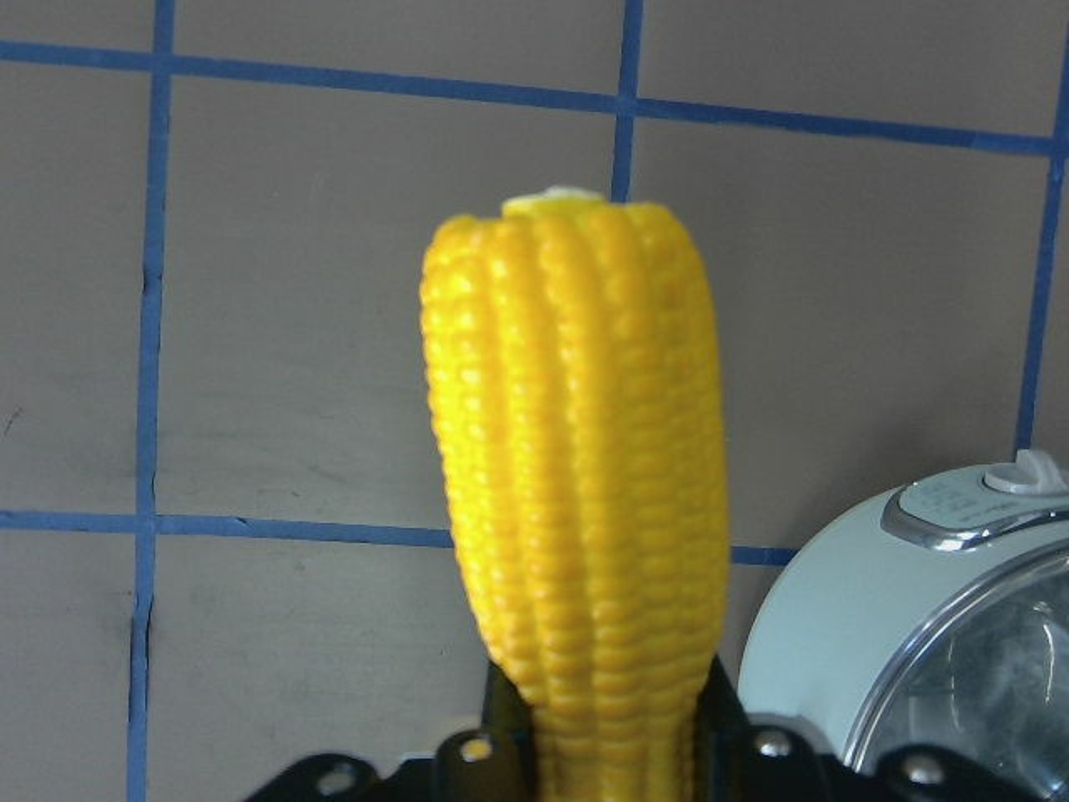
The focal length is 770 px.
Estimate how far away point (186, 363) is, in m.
0.405
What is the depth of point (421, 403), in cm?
41.5
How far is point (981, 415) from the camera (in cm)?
43.5
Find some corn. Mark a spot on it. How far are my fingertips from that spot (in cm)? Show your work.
Where the fingertips would meet: pixel (598, 681), depth ≈ 16.0 cm
Corn: pixel (570, 329), depth ≈ 11.3 cm
Forward = object depth - fingertip depth = 11.3 - 16.0 = -4.7 cm
Right of the fingertips ≈ -0.8 cm
Down from the fingertips ≈ -6.9 cm
Straight-line distance = √(forward² + right² + down²) = √((-4.7)² + (-0.8)² + (-6.9)²) = 8.4 cm
